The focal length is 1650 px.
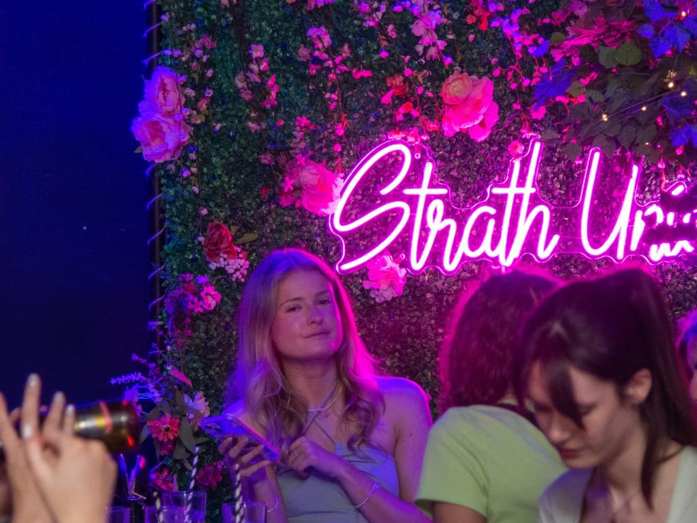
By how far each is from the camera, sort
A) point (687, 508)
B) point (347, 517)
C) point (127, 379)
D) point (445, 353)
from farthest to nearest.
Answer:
point (127, 379) → point (347, 517) → point (445, 353) → point (687, 508)

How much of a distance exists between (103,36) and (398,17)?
1046 millimetres

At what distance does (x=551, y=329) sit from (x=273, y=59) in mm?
3055

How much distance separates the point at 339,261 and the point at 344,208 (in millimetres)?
188

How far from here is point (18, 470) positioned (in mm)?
2303

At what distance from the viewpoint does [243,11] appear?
226 inches

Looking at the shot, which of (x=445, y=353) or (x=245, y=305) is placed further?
(x=245, y=305)

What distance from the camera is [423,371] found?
5.94 metres

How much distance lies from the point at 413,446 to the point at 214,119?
155 cm

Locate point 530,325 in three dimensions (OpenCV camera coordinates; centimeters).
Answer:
(33, 11, 296)

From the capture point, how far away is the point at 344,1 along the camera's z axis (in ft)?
19.2

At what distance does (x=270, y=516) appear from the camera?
4.44 metres

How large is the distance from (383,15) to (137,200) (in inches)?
43.2

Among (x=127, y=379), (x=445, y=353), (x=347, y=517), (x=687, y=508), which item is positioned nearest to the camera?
(x=687, y=508)

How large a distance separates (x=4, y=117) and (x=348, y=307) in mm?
1665

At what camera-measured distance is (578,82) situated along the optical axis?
561 centimetres

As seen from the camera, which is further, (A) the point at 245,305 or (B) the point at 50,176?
(B) the point at 50,176

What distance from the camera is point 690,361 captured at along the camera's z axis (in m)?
4.23

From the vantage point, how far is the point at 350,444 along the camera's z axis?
4.72 m

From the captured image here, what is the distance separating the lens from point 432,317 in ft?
19.4

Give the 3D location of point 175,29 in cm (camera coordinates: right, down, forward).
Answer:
(-59, -80, 572)

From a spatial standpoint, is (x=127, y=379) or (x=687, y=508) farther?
(x=127, y=379)

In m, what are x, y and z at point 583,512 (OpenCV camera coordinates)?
(0.43, 0.46, 3.02)
